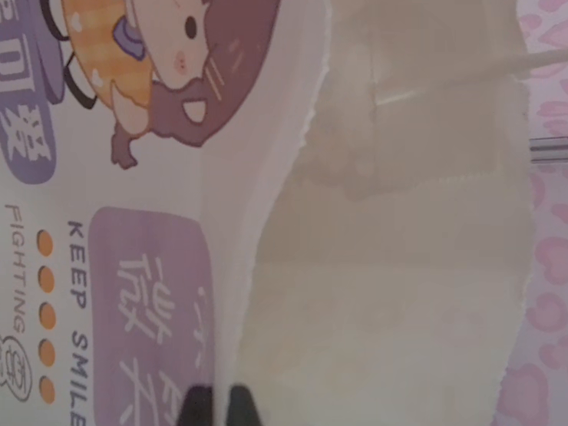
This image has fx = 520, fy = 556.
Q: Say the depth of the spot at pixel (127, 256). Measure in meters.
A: approx. 0.121 meters
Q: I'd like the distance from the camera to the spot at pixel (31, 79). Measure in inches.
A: approx. 4.9 inches
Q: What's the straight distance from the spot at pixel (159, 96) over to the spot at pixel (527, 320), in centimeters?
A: approx. 96.3 centimeters
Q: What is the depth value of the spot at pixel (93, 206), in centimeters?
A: approx. 12.5 centimeters
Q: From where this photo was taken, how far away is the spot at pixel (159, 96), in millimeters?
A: approx. 103 millimeters
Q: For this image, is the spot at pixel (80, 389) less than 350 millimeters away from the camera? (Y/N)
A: Y
